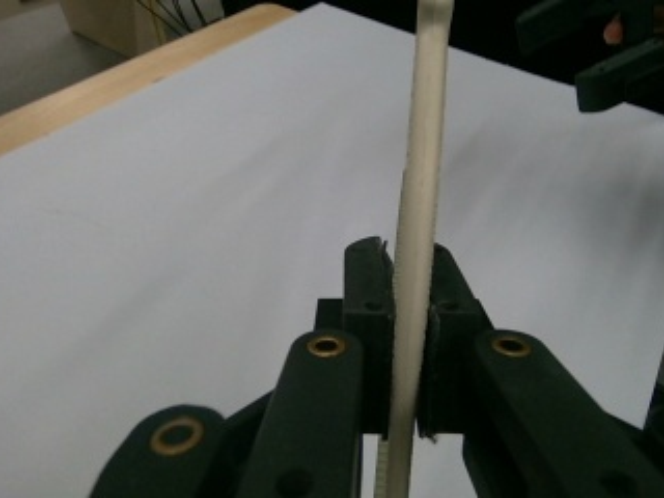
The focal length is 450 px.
The depth of the spot at x=30, y=386 is 25 cm.
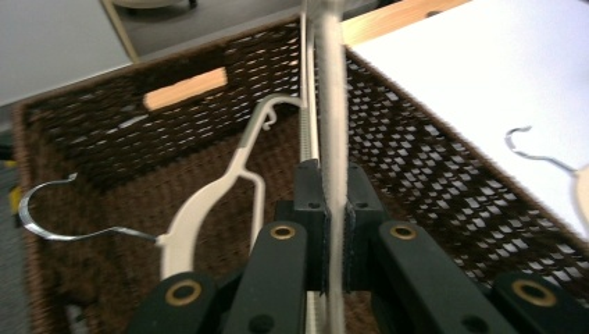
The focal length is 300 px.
The depth of the spot at x=114, y=92 is 25 cm.
